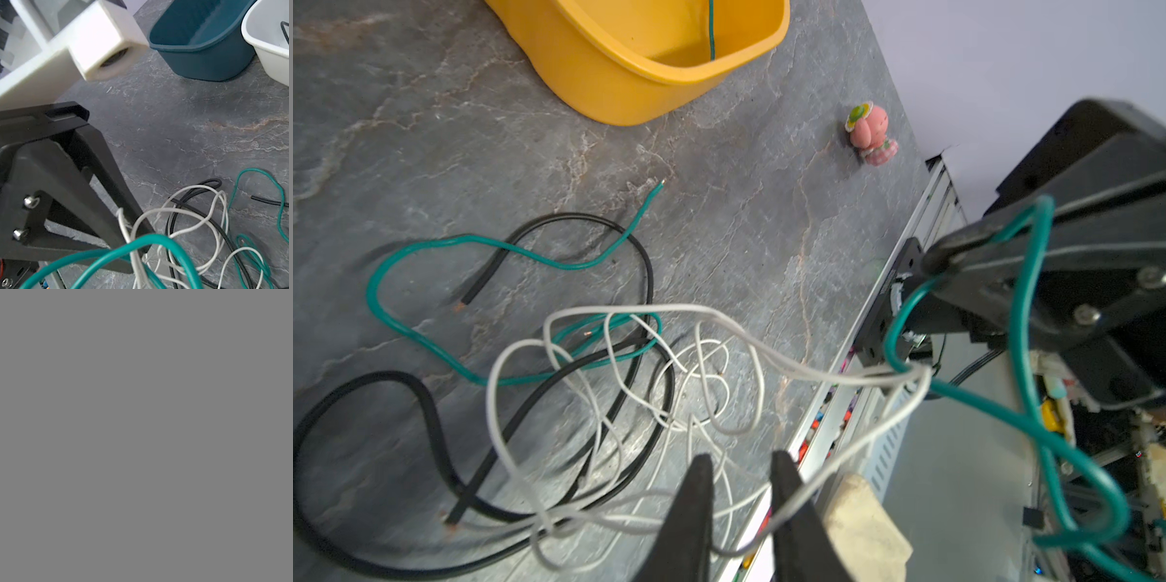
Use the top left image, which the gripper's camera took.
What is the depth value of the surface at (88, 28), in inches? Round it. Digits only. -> 5
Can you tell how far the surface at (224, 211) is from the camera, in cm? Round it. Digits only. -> 27
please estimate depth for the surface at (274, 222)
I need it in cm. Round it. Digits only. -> 23
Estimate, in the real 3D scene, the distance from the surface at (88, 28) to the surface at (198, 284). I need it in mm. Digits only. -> 106
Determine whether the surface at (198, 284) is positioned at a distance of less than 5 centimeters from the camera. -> No
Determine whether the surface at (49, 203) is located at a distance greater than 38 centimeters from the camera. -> No
